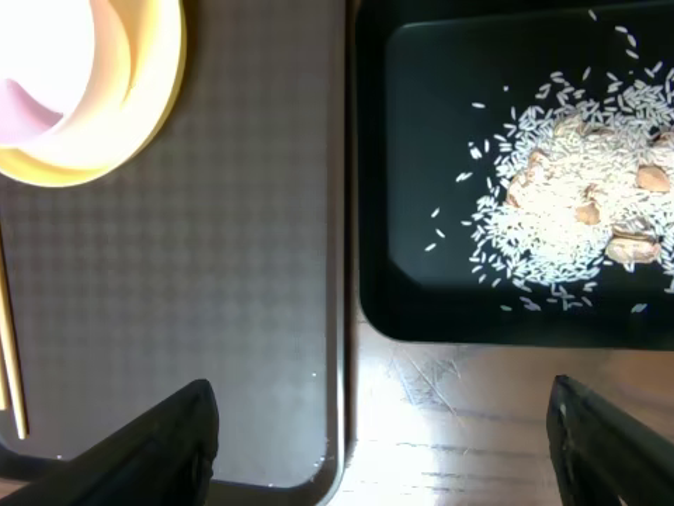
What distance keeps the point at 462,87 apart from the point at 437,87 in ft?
0.047

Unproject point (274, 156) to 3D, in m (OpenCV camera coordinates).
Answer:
(-0.038, -0.060, 0.287)

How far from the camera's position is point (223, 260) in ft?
0.994

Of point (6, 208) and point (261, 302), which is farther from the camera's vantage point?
point (6, 208)

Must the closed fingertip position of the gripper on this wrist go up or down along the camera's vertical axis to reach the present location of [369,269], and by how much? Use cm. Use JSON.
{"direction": "up", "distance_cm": 2.5}

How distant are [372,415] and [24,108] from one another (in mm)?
304

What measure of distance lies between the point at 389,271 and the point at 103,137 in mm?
209

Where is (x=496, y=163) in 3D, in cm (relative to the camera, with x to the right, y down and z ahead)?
(9.1, -5.1, 25.2)

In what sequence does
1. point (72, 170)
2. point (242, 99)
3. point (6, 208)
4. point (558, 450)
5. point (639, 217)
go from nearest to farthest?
1. point (558, 450)
2. point (639, 217)
3. point (242, 99)
4. point (72, 170)
5. point (6, 208)

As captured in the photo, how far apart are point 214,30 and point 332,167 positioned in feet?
0.376

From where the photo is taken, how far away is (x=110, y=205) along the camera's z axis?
321mm

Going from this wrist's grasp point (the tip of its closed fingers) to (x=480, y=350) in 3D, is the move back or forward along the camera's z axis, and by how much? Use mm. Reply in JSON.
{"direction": "forward", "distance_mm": 174}

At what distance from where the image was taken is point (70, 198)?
32.8 cm

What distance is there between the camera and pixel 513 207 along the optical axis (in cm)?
25.2

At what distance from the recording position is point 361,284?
252 mm

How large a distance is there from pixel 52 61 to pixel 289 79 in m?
0.166

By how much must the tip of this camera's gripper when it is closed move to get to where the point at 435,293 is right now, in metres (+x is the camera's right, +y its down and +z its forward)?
(0.052, -0.011, 0.174)

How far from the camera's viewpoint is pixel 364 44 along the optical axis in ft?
0.863

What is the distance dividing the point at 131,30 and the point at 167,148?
7.5 cm

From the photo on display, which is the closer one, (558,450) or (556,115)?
(558,450)

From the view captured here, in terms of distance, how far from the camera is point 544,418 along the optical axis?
0.262 meters

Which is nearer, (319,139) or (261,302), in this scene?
(319,139)

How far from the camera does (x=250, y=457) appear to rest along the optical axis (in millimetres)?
313

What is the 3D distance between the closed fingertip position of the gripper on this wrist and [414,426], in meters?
0.207

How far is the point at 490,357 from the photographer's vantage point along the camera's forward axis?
267 millimetres

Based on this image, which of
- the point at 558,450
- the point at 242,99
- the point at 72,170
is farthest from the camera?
the point at 72,170

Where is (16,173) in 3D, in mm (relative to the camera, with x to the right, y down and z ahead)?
(-211, -52, 316)
